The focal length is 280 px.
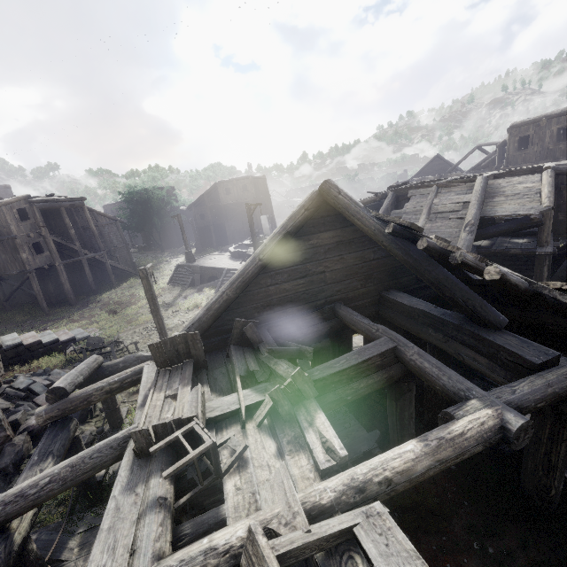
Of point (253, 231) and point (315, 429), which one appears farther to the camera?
point (253, 231)

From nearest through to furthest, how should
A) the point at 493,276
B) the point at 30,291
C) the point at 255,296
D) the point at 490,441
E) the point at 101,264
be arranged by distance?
the point at 490,441 < the point at 493,276 < the point at 255,296 < the point at 30,291 < the point at 101,264

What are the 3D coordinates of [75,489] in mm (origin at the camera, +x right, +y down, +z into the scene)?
(-5470, 5424, 7465)

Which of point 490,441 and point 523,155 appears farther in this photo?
point 523,155

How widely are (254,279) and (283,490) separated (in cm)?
455

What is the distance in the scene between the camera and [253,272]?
21.8 ft

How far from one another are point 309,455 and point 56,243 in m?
32.4

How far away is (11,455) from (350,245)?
10871 millimetres

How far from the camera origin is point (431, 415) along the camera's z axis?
7.48 m

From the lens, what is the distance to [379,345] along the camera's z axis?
18.2ft

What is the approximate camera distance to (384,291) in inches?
320

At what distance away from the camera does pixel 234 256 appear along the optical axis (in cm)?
2697

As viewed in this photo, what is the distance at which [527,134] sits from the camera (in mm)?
20266

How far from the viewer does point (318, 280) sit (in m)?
7.51

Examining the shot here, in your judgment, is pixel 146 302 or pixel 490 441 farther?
pixel 146 302

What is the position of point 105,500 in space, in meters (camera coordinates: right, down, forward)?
(-4.07, 4.99, 6.50)

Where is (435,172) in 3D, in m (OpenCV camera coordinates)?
(25.39, -18.58, 47.38)

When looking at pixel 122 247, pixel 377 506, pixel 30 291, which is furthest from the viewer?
pixel 122 247

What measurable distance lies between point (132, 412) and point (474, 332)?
9958mm

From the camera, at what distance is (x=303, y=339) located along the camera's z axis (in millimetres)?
7629

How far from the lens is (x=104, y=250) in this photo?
29.6m

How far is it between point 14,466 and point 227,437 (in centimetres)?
787

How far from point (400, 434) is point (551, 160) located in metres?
23.0
